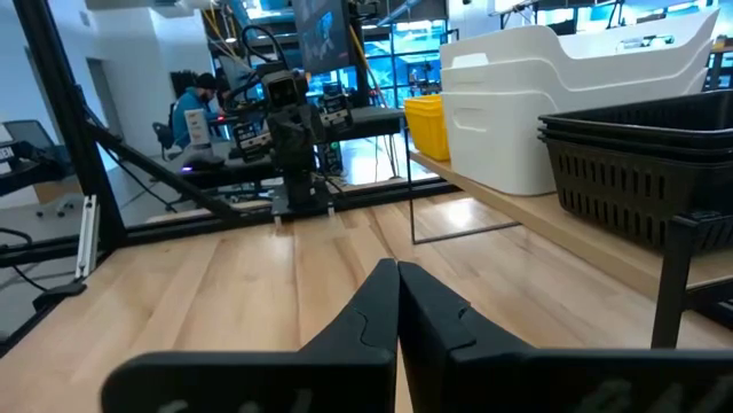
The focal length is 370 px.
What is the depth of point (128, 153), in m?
0.654
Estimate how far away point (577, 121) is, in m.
0.219
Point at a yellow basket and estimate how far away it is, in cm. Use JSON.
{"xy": [424, 108], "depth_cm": 45.4}
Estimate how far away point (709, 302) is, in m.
0.169
